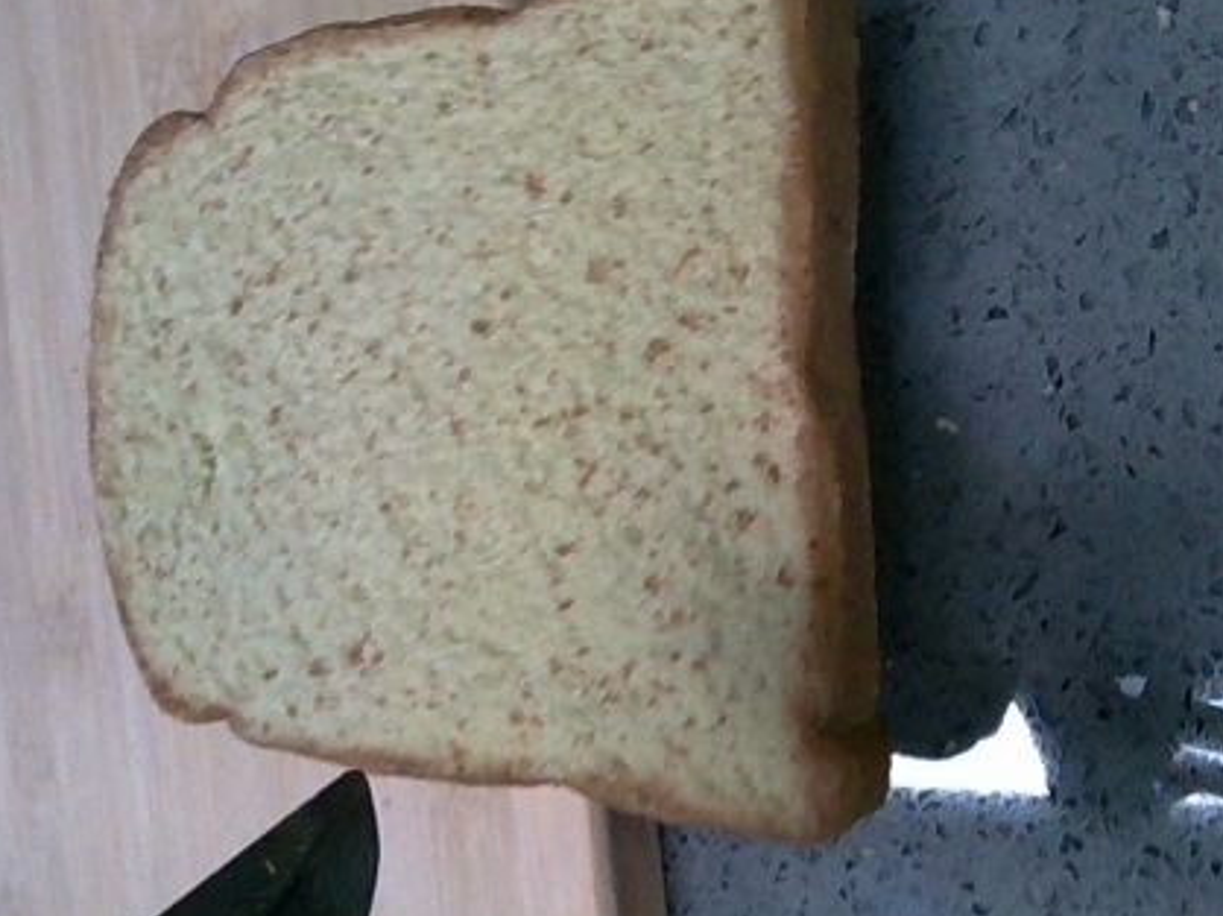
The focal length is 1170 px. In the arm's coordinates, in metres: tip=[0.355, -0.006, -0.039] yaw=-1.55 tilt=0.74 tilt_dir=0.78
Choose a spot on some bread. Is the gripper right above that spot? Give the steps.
Bread: pixel (478, 425)
Spot straight below the gripper: (1036, 717)
Offset right in the image ≈ -0.073 m
Offset up in the image ≈ 0.038 m
Image right, in the arm's axes = (cos(yaw), sin(yaw)) = (cos(-1.55), sin(-1.55)) = (0.021, -1.000)
Image up, in the arm's axes = (-sin(yaw), cos(yaw)) = (1.000, 0.021)
Move = offset right × image right + offset up × image up = -0.073 × (0.021, -1.000) + 0.038 × (1.000, 0.021) = (0.036, 0.074) m
New position = tip + move = (0.355, -0.006) + (0.036, 0.074) = (0.391, 0.068) m
Length of the move = √(0.036² + 0.074²) = 0.082 m
Lined up (within 0.02 m)? 0.082 ≥ 0.02, so no
